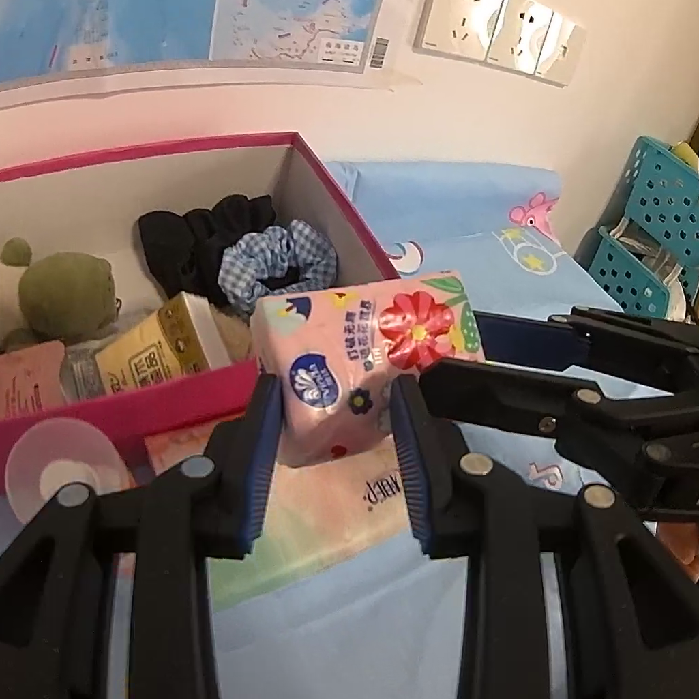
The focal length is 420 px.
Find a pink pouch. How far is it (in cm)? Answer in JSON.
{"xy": [336, 347], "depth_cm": 11.9}
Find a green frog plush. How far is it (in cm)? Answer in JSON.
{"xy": [13, 301], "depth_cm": 19.8}
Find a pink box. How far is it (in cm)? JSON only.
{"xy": [74, 202], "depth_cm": 23.9}
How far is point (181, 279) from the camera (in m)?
0.27
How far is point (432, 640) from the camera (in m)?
0.17
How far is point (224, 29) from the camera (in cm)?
24.7
